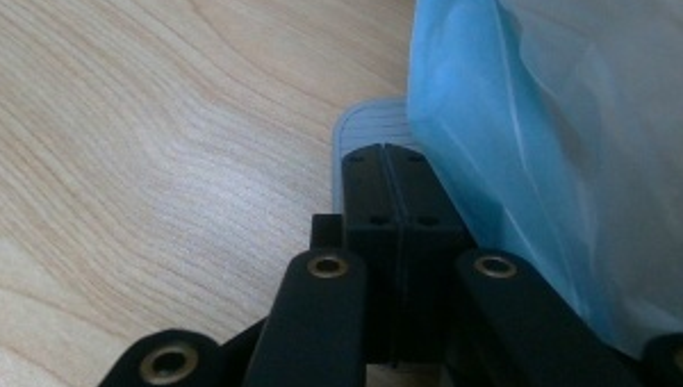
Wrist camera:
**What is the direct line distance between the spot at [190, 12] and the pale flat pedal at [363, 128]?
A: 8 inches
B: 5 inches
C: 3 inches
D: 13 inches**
C

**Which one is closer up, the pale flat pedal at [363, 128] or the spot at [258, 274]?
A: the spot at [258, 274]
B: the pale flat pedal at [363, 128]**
A

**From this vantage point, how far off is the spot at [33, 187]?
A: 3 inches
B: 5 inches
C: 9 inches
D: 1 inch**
B

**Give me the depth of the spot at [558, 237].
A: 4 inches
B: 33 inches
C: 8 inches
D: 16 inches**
A

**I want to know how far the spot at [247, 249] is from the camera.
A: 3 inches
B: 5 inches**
B

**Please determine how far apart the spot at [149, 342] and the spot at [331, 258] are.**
1 inch

